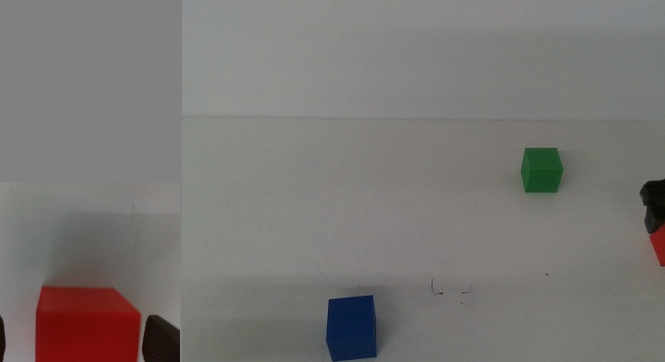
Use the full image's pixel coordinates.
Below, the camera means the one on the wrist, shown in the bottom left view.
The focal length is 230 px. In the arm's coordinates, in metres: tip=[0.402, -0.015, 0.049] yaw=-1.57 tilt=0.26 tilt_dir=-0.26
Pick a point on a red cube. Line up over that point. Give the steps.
Red cube: pixel (87, 323)
Spot straight below the gripper: (72, 335)
Error right in the picture ≈ 0.006 m
Error up in the picture ≈ 0.010 m
Picture right, in the arm's axes = (cos(yaw), sin(yaw)) = (cos(-1.57), sin(-1.57)) = (0.001, -1.000)
Picture up, in the arm's axes = (-sin(yaw), cos(yaw)) = (1.000, 0.001)
Move = error right * picture right + error up * picture up = 0.006 * (0.001, -1.000) + 0.010 * (1.000, 0.001) = (0.010, -0.006) m
Goal = tip + move = (0.402, -0.015) + (0.010, -0.006) = (0.412, -0.021) m
Distance to move = sqrt(0.010^2 + (-0.006)^2) = 0.012 m
Lined up before moving (within 0.02 m)? 0.012 < 0.02, so yes
